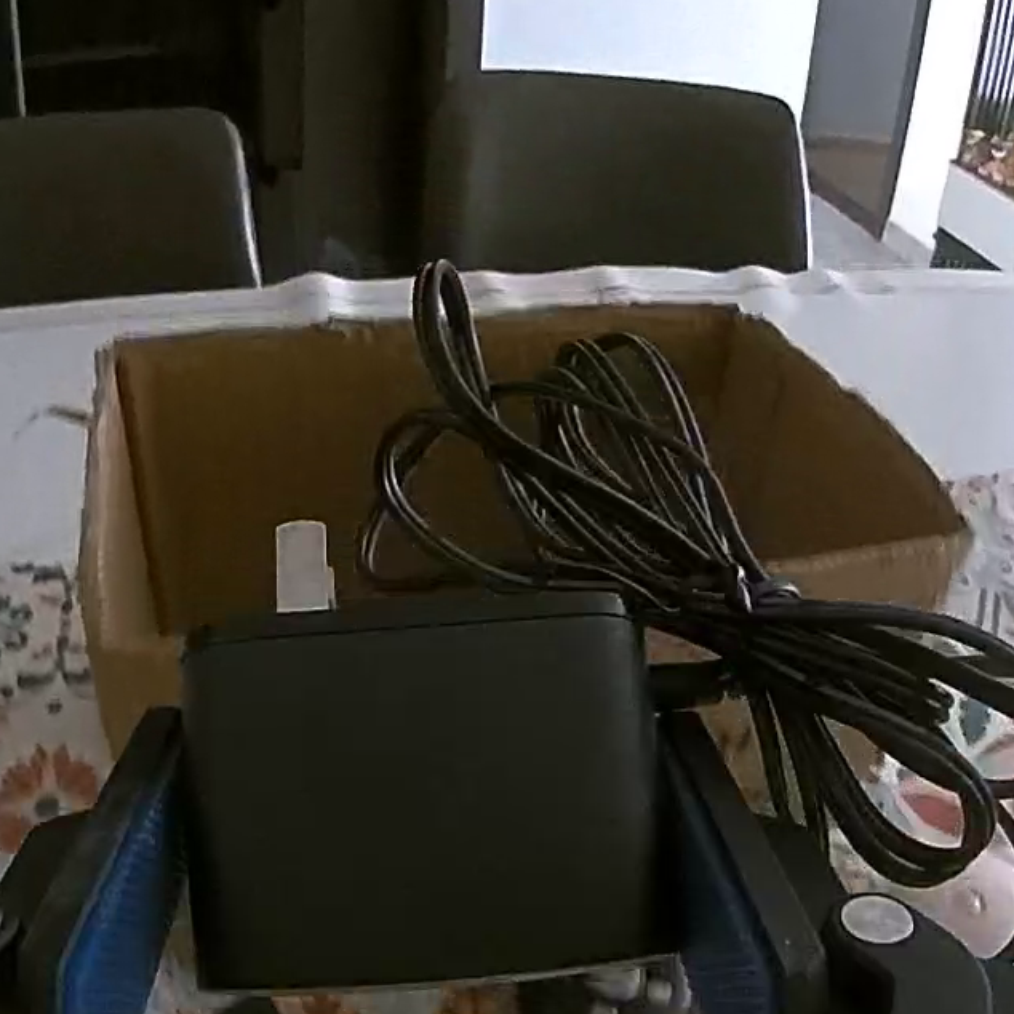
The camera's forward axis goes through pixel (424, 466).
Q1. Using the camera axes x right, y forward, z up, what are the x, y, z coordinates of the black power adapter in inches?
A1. (0.0, 3.8, -1.2)

